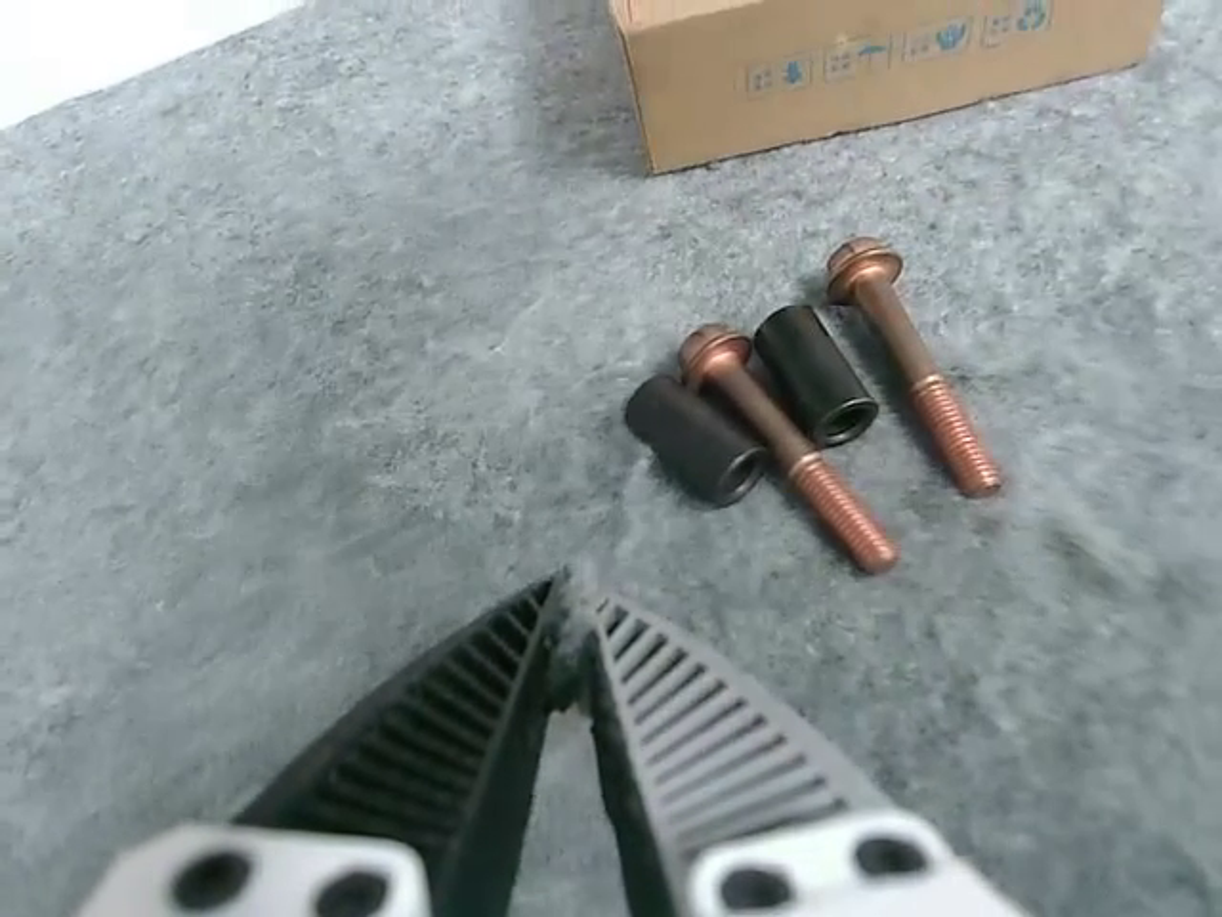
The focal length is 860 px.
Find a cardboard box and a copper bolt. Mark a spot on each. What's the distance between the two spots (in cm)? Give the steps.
Cardboard box: pixel (736, 77), depth ~ 24.9 cm
Copper bolt: pixel (715, 352), depth ~ 21.8 cm
Difference in the image plane ~ 8.4 cm
Depth difference = 24.9 - 21.8 = 3.1 cm
Straight-line distance = sqrt(difference in the image plane**2 + depth difference**2) = sqrt(8.4**2 + 3.1**2) = 9.0 cm
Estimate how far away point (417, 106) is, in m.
0.328
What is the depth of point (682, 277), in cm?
25.2
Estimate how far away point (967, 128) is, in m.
0.259
